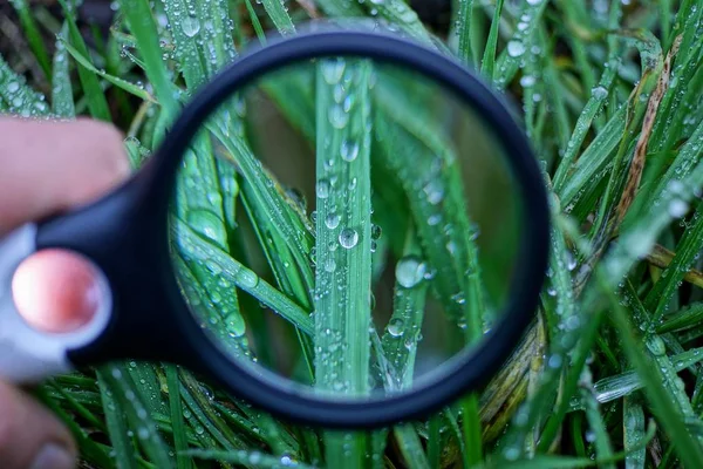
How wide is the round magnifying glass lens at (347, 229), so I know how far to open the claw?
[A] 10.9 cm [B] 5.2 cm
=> [B]
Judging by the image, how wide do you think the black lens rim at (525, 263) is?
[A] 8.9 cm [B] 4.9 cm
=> [B]
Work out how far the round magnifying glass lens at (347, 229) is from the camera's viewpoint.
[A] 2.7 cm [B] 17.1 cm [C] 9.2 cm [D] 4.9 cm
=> [B]
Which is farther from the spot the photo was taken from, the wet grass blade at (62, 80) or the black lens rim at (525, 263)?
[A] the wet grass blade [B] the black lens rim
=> [A]
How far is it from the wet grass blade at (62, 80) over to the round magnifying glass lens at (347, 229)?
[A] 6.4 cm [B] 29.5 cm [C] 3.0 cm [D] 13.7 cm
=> [A]
